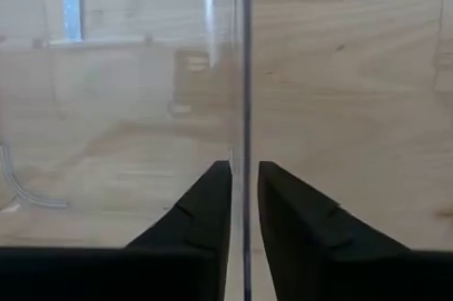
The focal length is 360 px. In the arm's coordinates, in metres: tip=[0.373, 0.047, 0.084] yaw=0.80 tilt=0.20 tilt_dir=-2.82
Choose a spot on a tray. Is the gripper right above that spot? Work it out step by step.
Tray: pixel (245, 74)
Going straight down, the gripper lands at: (259, 100)
Offset right in the picture: about -0.008 m
Offset up in the picture: about 0.014 m
Picture right, in the arm's axes = (cos(yaw), sin(yaw)) = (cos(0.80), sin(0.80)) = (0.697, 0.717)
Picture up, in the arm's axes = (-sin(yaw), cos(yaw)) = (-0.717, 0.697)
Move = offset right * picture right + offset up * picture up = -0.008 * (0.697, 0.717) + 0.014 * (-0.717, 0.697) = (-0.016, 0.004) m
Goal = tip + move = (0.373, 0.047) + (-0.016, 0.004) = (0.357, 0.051) m
Distance to move = sqrt((-0.016)^2 + 0.004^2) = 0.016 m
Lined up (within 0.02 m)? 0.016 < 0.02, so yes
